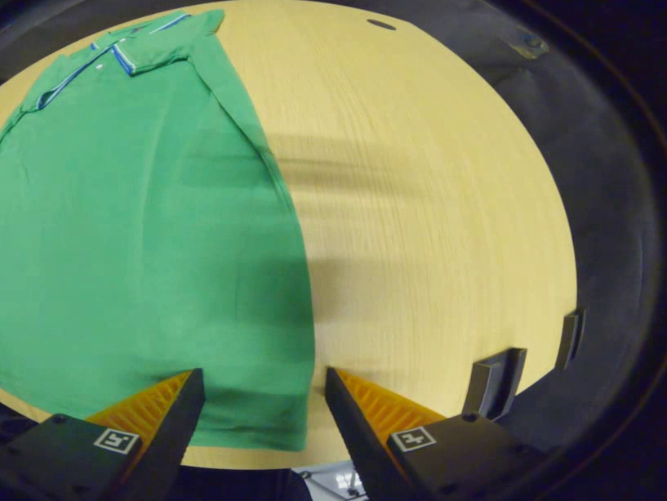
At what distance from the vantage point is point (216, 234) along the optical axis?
0.130 metres

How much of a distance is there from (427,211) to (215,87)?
0.188 meters

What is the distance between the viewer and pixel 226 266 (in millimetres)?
128

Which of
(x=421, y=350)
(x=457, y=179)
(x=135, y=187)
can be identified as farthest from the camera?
(x=457, y=179)

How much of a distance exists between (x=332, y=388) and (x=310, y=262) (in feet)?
0.257

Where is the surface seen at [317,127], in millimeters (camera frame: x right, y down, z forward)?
(-6, -98, 165)

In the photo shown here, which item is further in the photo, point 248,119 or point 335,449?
point 248,119

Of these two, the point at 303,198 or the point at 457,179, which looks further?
the point at 457,179

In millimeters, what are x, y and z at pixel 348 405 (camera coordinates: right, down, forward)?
(12, 78, 99)

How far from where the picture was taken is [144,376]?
101 millimetres

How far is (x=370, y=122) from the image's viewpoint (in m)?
0.179

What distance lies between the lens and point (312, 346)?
0.132 metres

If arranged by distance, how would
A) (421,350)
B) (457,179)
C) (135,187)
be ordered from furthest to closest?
(457,179) → (421,350) → (135,187)

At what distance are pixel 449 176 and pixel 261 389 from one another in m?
0.210

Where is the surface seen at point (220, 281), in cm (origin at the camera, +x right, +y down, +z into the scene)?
(-5.8, 1.8, 12.5)

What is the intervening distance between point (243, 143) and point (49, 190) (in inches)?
6.08

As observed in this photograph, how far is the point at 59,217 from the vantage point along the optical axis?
3.85 inches

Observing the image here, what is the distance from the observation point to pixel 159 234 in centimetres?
12.1

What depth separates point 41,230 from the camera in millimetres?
90

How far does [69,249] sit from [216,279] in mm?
104

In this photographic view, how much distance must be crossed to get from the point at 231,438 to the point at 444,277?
0.175m

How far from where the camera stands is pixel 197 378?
105 mm
